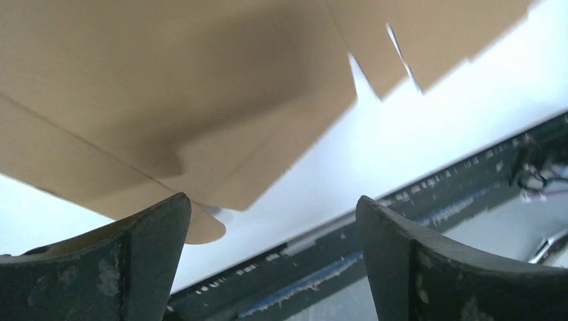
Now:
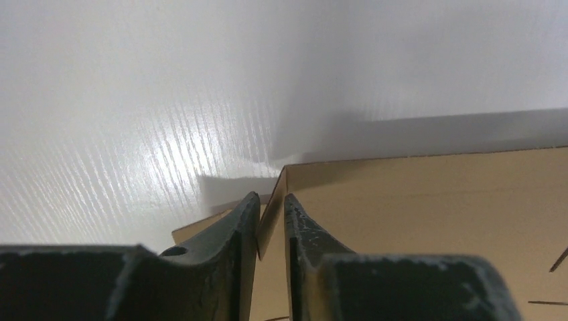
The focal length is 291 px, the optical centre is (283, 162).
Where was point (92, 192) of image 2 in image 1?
out of view
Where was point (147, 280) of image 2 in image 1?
on the gripper
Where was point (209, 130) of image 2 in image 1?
out of view
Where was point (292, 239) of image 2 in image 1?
on the gripper
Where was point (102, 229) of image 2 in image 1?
out of view
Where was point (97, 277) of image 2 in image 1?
on the gripper
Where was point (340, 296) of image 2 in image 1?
on the gripper
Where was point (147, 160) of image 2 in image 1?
out of view
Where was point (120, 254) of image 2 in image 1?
on the gripper
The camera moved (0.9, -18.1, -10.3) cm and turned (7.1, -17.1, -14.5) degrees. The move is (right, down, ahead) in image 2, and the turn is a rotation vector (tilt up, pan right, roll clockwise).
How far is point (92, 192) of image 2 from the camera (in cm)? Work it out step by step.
Same point in image 1: out of view, so can't triangulate
Depth by eye ≈ 17.3 cm
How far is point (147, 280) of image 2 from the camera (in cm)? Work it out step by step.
Same point in image 1: it moves with the camera, so can't triangulate
Depth by eye ≈ 3.4 cm
